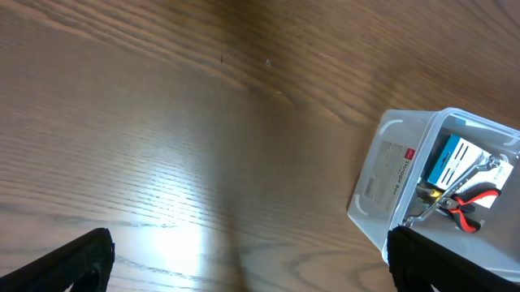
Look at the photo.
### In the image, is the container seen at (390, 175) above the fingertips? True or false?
true

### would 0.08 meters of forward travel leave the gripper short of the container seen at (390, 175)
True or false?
true

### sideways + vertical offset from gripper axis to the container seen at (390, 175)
right by 152 millimeters; down by 95 millimeters

